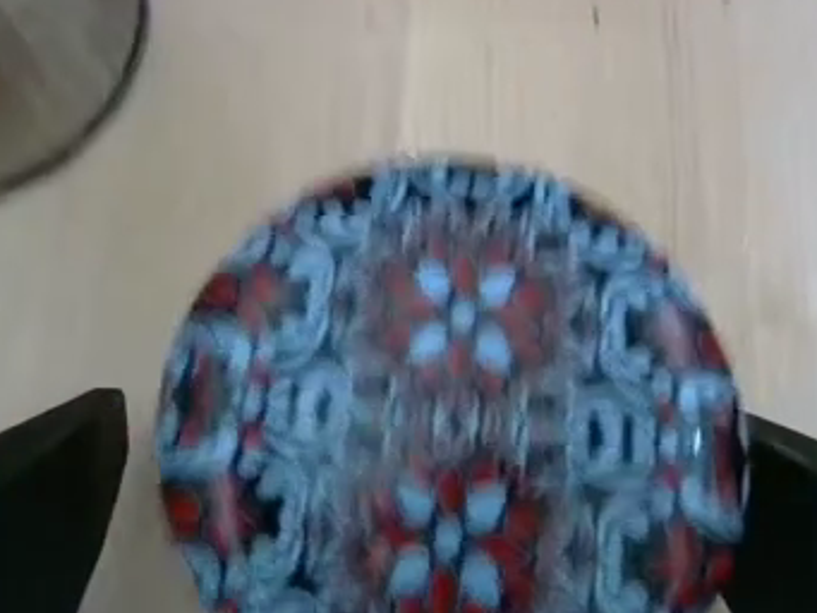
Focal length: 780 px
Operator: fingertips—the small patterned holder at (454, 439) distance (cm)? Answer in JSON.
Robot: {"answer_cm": 3.2}
